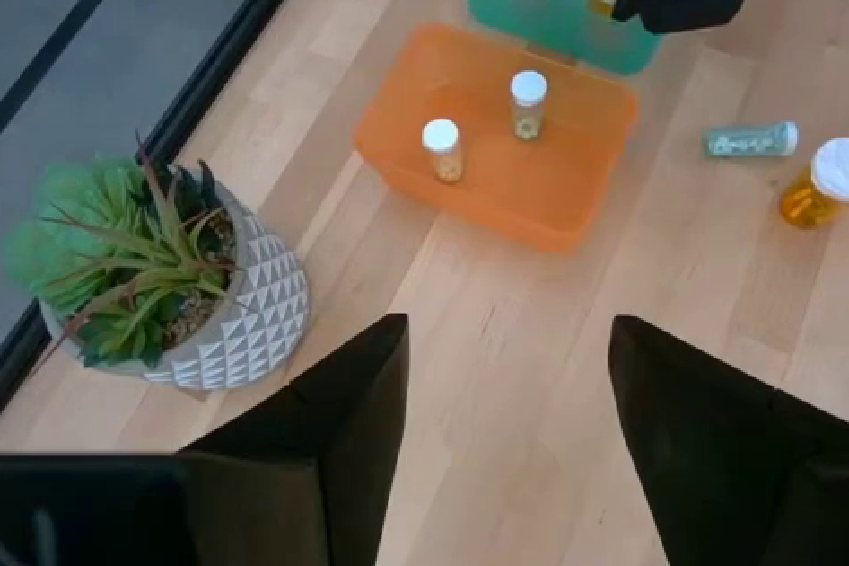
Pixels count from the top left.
<question>Which side of the potted plant do I nudge, left or right, so it ends up closer to the middle of the image?</question>
<answer>left</answer>
<question>In the camera's view, which direction should the gripper travel to get farther from the round white cap at (528, 83), right or left?</question>
<answer>left</answer>
<question>If you reflected this image in a mirror held along its bottom edge, would the reflection show the potted plant to the right or left of the round white cap at (528, 83)?</question>
<answer>left</answer>
